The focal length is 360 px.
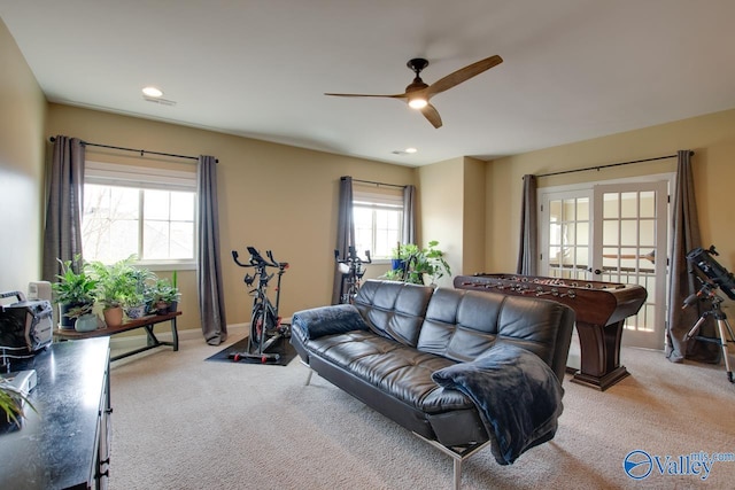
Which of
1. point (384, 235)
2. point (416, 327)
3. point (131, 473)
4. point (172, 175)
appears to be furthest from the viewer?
point (384, 235)

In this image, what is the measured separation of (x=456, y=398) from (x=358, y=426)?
3.27 ft

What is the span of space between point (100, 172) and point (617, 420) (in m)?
5.21

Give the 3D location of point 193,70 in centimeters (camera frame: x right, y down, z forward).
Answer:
(-142, -142, 290)

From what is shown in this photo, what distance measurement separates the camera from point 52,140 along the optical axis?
353 cm

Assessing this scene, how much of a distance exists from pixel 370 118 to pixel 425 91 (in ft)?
4.99

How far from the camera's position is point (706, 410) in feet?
8.61

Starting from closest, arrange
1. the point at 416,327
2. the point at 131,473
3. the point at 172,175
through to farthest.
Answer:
the point at 131,473, the point at 416,327, the point at 172,175

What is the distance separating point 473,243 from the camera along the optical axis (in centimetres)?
578

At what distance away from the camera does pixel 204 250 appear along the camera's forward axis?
4.25 metres

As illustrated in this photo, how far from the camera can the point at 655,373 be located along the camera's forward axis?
11.1 ft

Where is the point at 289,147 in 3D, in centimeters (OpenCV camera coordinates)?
(-111, -140, 509)

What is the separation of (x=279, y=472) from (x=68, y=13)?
2986 millimetres

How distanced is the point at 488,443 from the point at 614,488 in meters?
0.65

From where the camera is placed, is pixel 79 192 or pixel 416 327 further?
pixel 79 192

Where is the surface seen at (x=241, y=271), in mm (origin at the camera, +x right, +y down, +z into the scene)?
(-1671, 351, 4727)

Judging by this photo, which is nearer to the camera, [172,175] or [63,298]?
[63,298]

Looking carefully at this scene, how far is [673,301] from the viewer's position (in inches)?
150

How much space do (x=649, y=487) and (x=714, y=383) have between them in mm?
2067

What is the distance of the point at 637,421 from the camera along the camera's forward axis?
246 cm

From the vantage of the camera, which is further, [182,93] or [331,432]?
[182,93]

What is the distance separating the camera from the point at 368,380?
2.15 meters

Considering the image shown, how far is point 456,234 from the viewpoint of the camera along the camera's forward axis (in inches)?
226
